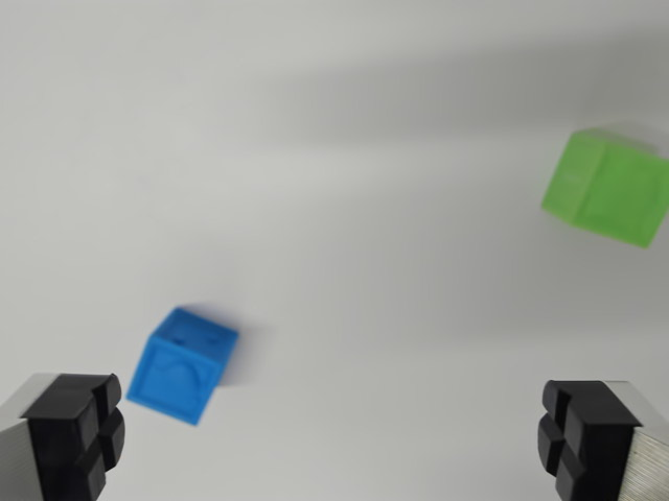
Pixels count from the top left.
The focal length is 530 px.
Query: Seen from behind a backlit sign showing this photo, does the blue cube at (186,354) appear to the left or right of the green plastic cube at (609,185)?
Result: right
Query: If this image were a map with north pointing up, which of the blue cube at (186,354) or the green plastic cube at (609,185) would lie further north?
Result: the green plastic cube
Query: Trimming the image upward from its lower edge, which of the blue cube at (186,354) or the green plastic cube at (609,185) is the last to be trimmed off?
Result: the green plastic cube
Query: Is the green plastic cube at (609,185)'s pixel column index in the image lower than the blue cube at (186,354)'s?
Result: no
